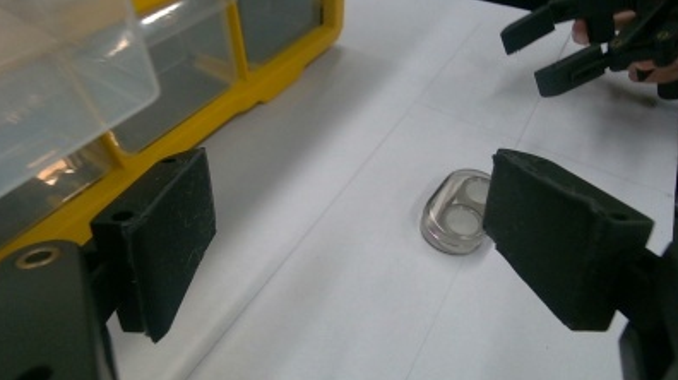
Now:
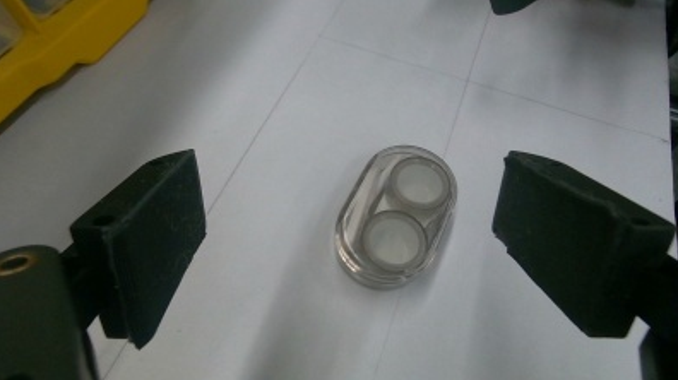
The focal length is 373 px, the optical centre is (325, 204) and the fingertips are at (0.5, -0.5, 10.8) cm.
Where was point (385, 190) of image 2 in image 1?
[458, 193]
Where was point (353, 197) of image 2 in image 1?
[435, 196]
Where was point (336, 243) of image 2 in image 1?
[423, 220]
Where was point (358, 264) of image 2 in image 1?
[439, 231]
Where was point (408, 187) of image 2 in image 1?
[473, 193]
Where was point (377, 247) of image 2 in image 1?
[451, 222]
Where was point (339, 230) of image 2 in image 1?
[426, 211]
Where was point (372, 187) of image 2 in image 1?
[449, 191]
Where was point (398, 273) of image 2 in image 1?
[464, 238]
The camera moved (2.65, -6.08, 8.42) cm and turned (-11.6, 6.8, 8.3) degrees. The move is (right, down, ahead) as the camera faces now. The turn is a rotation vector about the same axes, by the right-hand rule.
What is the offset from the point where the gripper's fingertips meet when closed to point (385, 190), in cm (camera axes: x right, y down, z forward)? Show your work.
Same point in image 1: (458, 193)
Lens distortion: small
Without the rotation = (458, 193) rotated by (11.6, -6.8, -8.3) degrees = (405, 102)
Shift in y = 102 - 190 = -88 px
Pixels from centre = 102 - 204 = -102 px
Depth = (focal length · move down - pixels from centre · move ahead) / shift = (373 · (-6.08) - (-102) · 8.42) / (-88) = (-2267.84 - (-858.84)) / (-88) = -1409 / (-88) = 16.0 cm
Right of the camera = (x - centre x) · depth / focal length = (385 - 325) · 16.0 / 373 = 2.6 cm
Down from the camera = (y - centre y) · depth / focal length = (190 - 204) · 16.0 / 373 = -0.6 cm
From the fingertips = (right, down, depth) - fingertips = (2.6, -0.6, 16.0) - (0.5, -0.5, 10.8) = (2.1, -0.1, 5.2) cm
Is that point where the fingertips would close? no
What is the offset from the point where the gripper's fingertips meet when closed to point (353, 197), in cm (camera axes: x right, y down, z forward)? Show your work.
Same point in image 1: (435, 196)
Lens distortion: small
Without the rotation = (435, 196) rotated by (11.6, -6.8, -8.3) degrees = (383, 108)
Shift in y = 108 - 197 = -89 px
Pixels from centre = 108 - 204 = -96 px
Depth = (focal length · move down - pixels from centre · move ahead) / shift = (373 · (-6.08) - (-96) · 8.42) / (-89) = (-2267.84 - (-808.32)) / (-89) = -1459.52 / (-89) = 16.4 cm
Right of the camera = (x - centre x) · depth / focal length = (353 - 325) · 16.4 / 373 = 1.2 cm
Down from the camera = (y - centre y) · depth / focal length = (197 - 204) · 16.4 / 373 = -0.3 cm
From the fingertips = (right, down, depth) - fingertips = (1.2, -0.3, 16.4) - (0.5, -0.5, 10.8) = (0.7, 0.2, 5.6) cm
Is that point where the fingertips would close? no
